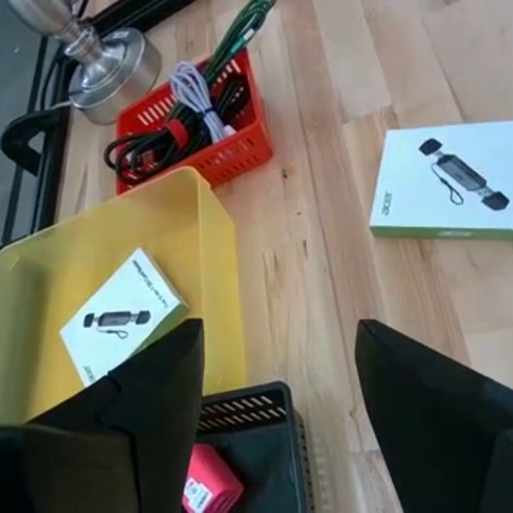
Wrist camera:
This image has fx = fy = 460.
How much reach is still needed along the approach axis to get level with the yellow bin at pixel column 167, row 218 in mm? Approx. 333 millimeters.
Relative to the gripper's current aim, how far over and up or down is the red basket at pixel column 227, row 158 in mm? Left: 23 millimeters, up: 1 millimeter.
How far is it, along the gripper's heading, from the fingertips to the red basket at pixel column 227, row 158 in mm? Approx. 315 millimeters.
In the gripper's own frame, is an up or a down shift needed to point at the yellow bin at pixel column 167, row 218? The gripper should go down.
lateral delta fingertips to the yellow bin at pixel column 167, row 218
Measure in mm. Left: 82 millimeters.
